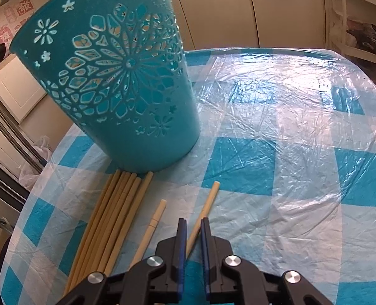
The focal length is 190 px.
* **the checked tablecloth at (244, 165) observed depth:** 0.149 m
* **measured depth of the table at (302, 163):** 0.133 m
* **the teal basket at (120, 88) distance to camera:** 0.105 m
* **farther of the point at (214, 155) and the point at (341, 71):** the point at (341, 71)
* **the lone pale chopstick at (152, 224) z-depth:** 0.130 m
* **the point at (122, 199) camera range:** 0.156 m
